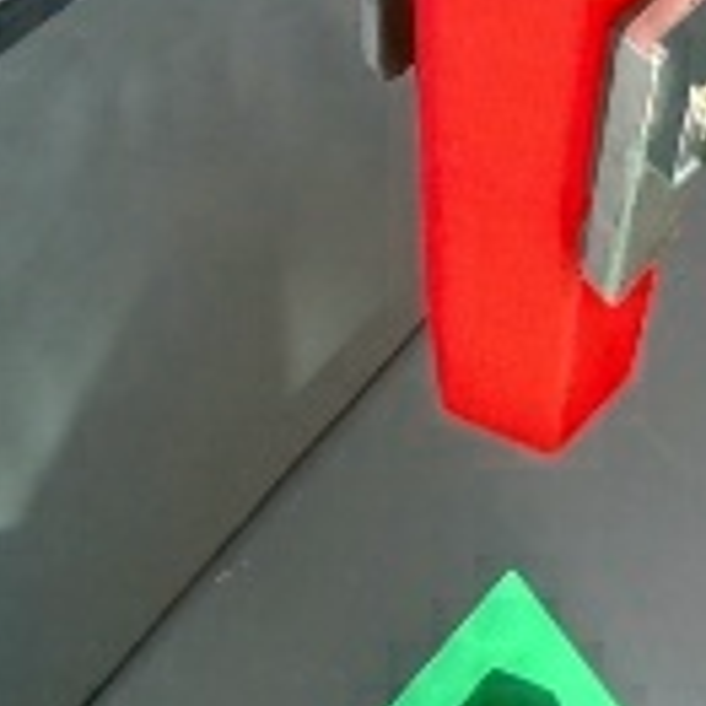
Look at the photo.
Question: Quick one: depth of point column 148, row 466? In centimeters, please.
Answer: 43.4 cm

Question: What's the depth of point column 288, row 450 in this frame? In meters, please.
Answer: 0.467 m

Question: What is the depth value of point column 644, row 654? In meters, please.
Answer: 0.404 m

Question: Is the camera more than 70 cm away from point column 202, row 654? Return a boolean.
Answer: false

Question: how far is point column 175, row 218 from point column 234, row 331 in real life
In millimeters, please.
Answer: 53 mm

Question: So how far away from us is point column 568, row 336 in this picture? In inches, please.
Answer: 6.2 in

